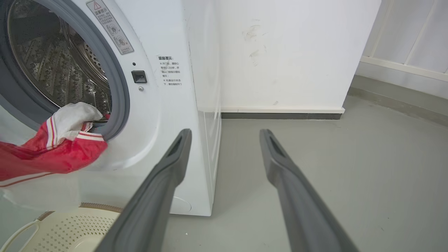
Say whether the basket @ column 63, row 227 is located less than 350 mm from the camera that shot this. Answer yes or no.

no

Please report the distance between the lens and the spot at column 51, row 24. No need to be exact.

Around 516 mm.

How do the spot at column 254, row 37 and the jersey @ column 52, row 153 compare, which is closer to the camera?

The jersey @ column 52, row 153 is nearer the lens.

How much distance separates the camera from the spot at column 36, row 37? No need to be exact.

Maybe 467 mm.

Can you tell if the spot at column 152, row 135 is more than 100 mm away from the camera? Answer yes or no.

yes

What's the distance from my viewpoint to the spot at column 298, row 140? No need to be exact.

Approximately 847 mm.

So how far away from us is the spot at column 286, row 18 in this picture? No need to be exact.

I'd say 714 mm.

